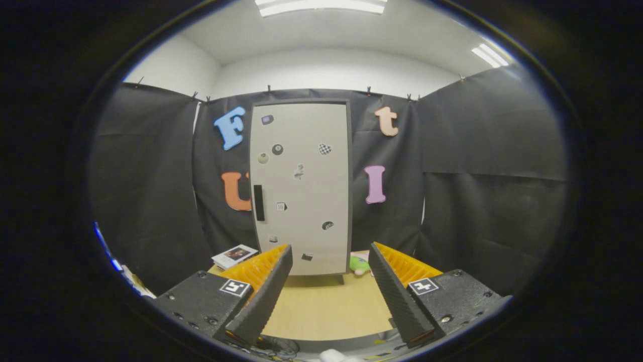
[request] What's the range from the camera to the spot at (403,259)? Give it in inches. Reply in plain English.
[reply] From the viewpoint of this photo, the spot at (403,259) is 4.1 inches away.
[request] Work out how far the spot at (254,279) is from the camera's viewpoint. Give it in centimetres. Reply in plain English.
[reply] From the viewpoint of this photo, the spot at (254,279) is 8.2 centimetres away.
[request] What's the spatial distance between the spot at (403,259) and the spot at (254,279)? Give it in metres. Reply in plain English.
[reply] The Euclidean distance from the spot at (403,259) to the spot at (254,279) measures 0.113 metres.
